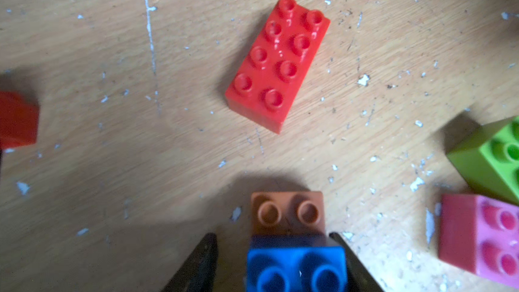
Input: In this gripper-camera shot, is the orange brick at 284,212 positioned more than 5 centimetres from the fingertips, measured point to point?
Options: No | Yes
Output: No
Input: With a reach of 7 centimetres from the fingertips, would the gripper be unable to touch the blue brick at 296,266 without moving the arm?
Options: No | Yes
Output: No
